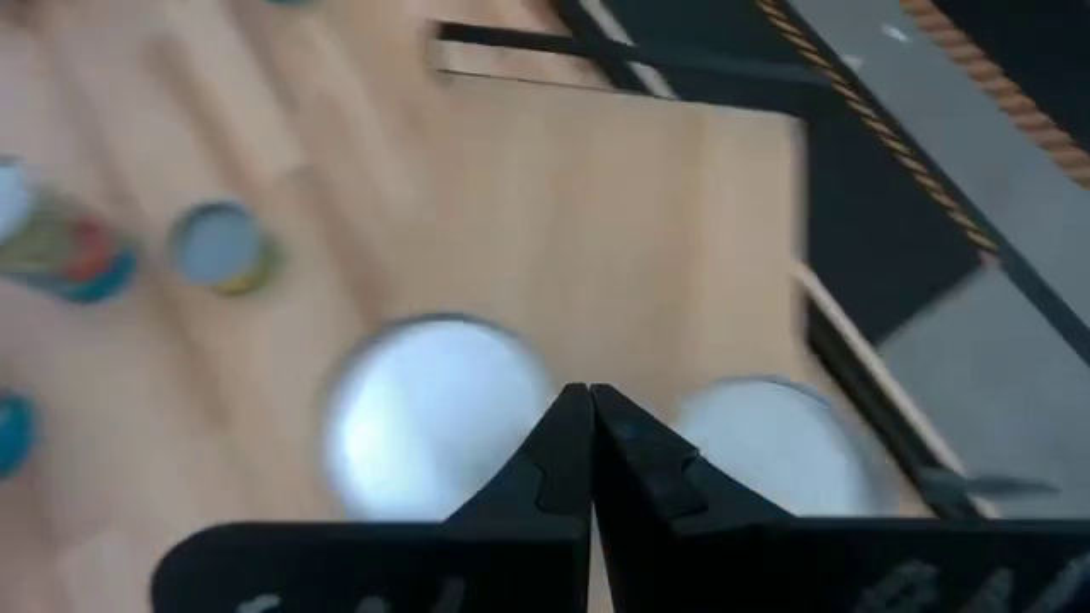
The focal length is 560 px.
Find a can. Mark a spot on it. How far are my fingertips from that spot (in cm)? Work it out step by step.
Where the fingertips would meet: pixel (597, 406), depth ≈ 10.9 cm
Can: pixel (225, 254), depth ≈ 39.8 cm
Ahead = object depth - fingertip depth = 39.8 - 10.9 = 28.9 cm
Right of the fingertips ≈ -23.9 cm
Down from the fingertips ≈ -6.0 cm
Total distance = √(ahead² + right² + down²) = √(28.9² + (-23.9)² + (-6.0)²) = 38.0 cm
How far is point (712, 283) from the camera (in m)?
0.276
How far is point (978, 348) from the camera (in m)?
1.262
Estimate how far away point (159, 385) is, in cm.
39.8
